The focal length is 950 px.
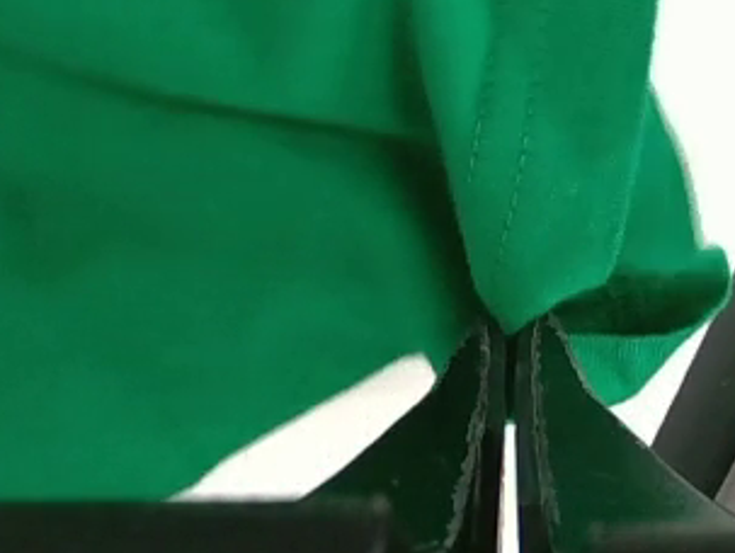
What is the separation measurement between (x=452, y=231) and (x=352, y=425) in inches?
1.95

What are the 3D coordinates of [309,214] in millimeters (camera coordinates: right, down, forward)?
(-9, -10, 155)

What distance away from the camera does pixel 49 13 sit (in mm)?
134

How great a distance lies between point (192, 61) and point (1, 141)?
0.031 metres

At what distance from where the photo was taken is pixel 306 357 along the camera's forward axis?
173mm

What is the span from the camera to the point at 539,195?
14.2 cm

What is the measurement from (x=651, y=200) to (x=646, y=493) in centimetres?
8.8

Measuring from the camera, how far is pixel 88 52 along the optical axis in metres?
0.138

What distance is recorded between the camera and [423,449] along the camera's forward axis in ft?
0.299

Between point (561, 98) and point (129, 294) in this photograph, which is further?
point (129, 294)

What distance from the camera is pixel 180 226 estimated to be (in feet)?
0.512

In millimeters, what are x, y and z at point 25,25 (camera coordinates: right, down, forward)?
(-46, -34, 135)

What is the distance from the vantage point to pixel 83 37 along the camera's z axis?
0.136 meters

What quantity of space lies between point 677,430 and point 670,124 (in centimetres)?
8.3

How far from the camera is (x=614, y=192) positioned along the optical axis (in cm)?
14.5

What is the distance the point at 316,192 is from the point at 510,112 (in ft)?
0.111

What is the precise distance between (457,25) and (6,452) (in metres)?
0.108

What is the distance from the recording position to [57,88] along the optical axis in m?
0.142

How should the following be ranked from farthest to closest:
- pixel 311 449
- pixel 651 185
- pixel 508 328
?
pixel 311 449
pixel 651 185
pixel 508 328

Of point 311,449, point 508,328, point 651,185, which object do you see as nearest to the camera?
point 508,328

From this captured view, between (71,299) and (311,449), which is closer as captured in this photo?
(71,299)

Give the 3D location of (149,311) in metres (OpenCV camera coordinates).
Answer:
(-0.035, 0.006, 0.165)

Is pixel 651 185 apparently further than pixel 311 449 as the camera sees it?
No
